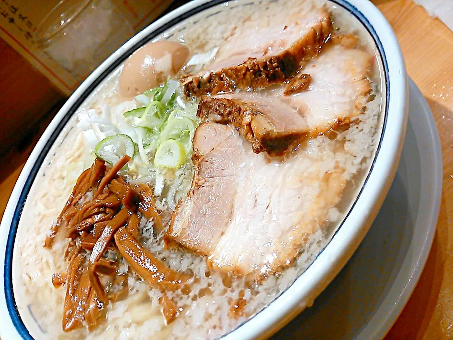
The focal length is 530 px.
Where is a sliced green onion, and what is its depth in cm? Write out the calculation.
Location: (115, 148)
Endpoints: (94, 153), (134, 143)
Size in pixels = √((134 − 94)² + (153 − 143)²) = 41 px
Actual size ≈ 2.3 cm
Depth = focal length × actual size / size in pixels = 530 × 2.3 / 41 = 29.7 cm
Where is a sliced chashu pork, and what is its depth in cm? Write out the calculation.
Location: (252, 204)
Endpoints: (178, 207), (339, 198)
Size in pixels = √((339 − 178)² + (207 − 198)²) = 161 px
Actual size ≈ 7.0 cm
Depth = focal length × actual size / size in pixels = 530 × 7.0 / 161 = 23.0 cm
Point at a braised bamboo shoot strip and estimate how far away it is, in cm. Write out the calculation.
Location: (77, 194)
Endpoints: (44, 244), (101, 160)
Size in pixels = √((101 − 44)² + (244 − 160)²) = 102 px
Actual size ≈ 5.3 cm
Depth = focal length × actual size / size in pixels = 530 × 5.3 / 102 = 27.5 cm
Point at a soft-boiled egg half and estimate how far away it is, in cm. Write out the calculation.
Location: (152, 66)
Endpoints: (119, 87), (185, 45)
Size in pixels = √((185 − 119)² + (87 − 45)²) = 78 px
Actual size ≈ 4.7 cm
Depth = focal length × actual size / size in pixels = 530 × 4.7 / 78 = 31.9 cm
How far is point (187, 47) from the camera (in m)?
0.33
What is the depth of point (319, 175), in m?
0.22
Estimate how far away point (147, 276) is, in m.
0.24
